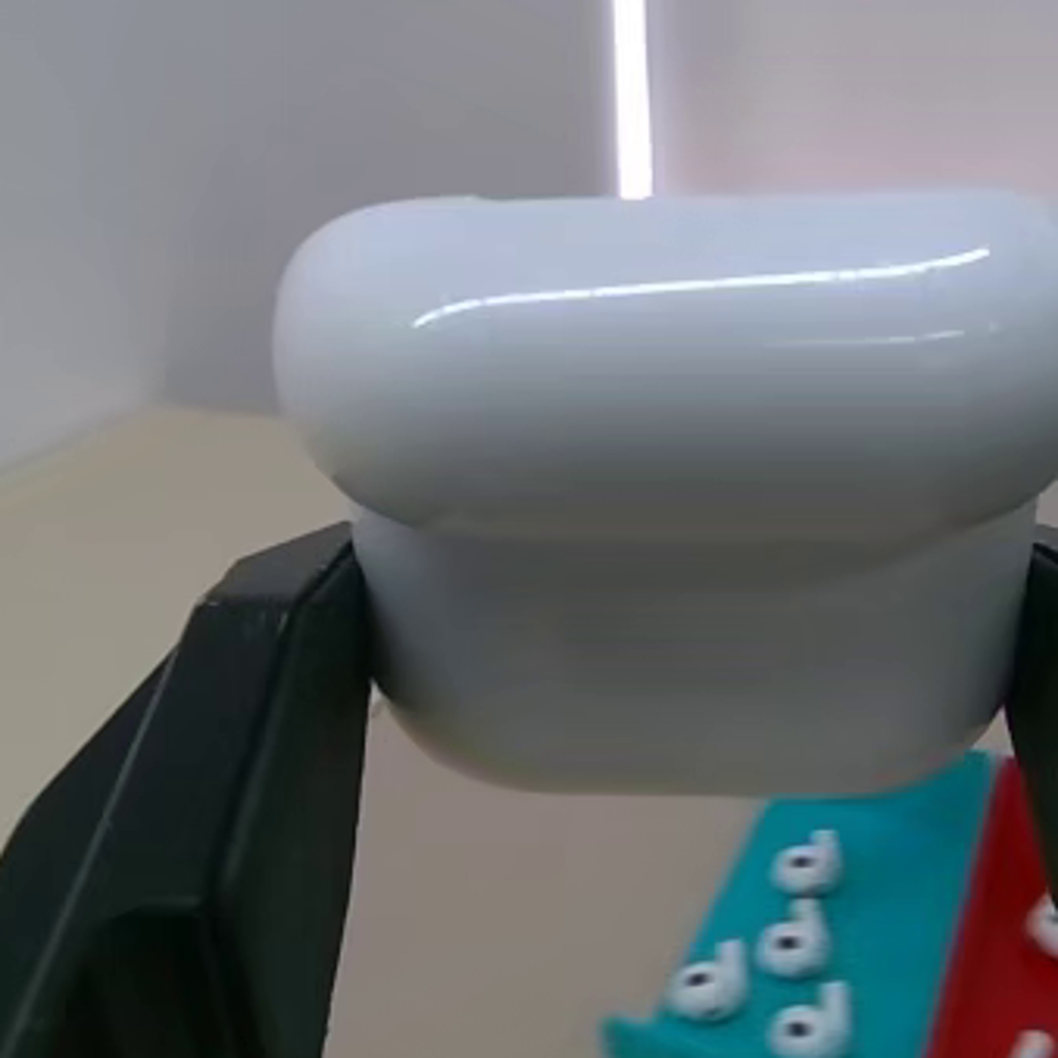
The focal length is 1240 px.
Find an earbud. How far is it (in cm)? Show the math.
Location: (706, 990)
Opposite edges: (675, 1010), (744, 968)
Size in the image = sqrt((744 - 675)^2 + (1010 - 968)^2) = 81 px
Physical size: about 2.1 cm
Distance from the camera = focal length * physical size / size in the image = 1240 * 2.1 / 81 = 32.1 cm
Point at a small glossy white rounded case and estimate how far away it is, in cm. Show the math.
Location: (694, 469)
Opposite edges: (353, 501), (1036, 490)
Size in the image = sqrt((1036 - 353)^2 + (501 - 490)^2) = 683 px
Physical size: about 4.3 cm
Distance from the camera = focal length * physical size / size in the image = 1240 * 4.3 / 683 = 7.8 cm
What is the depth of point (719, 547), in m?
0.084
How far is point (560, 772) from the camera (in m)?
0.097
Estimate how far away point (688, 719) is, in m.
0.093
